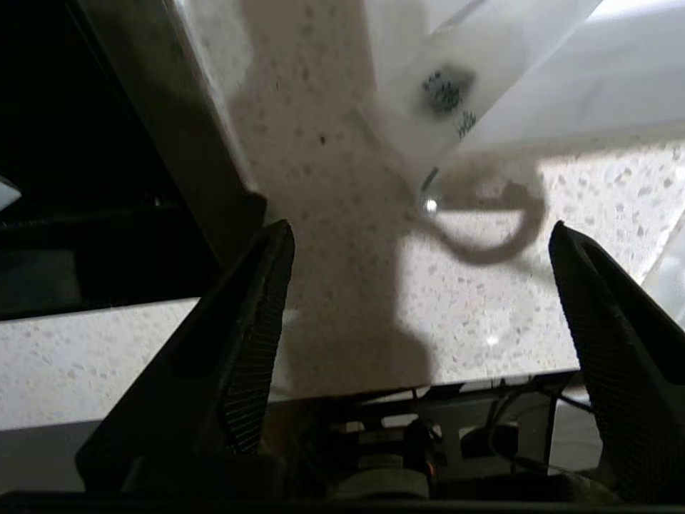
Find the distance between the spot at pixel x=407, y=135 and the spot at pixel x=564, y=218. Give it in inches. 2.8
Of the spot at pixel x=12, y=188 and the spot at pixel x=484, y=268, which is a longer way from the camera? spot at pixel x=484, y=268
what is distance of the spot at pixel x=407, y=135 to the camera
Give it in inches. 6.0
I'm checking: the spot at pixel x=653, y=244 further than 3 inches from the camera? Yes
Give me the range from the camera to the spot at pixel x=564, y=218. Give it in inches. 6.7
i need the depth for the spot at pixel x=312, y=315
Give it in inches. 8.3
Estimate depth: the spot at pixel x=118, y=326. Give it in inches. 8.6
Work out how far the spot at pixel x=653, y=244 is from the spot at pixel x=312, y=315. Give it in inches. 5.8
